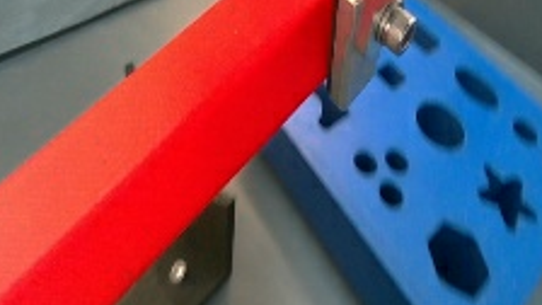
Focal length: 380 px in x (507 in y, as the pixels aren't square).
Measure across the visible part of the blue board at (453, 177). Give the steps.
Actual size ≈ 22.8 cm
Edges: (351, 282), (530, 99)
Size in the image = √((530 - 351)² + (282 - 99)²) = 256 px
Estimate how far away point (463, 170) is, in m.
0.301
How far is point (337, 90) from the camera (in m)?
0.143
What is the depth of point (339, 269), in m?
0.296
